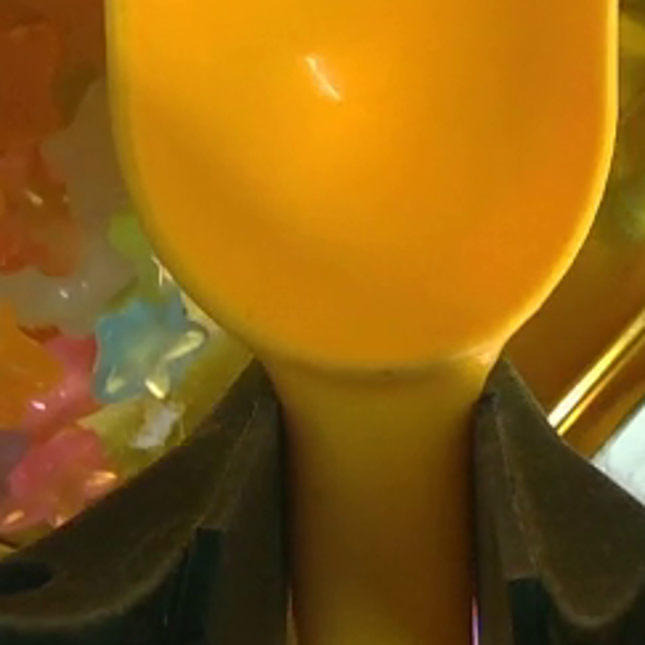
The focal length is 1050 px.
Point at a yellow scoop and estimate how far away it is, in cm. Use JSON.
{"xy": [362, 1], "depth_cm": 13.4}
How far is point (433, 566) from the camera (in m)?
0.122
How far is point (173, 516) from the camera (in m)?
0.089
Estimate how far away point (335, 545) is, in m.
0.121
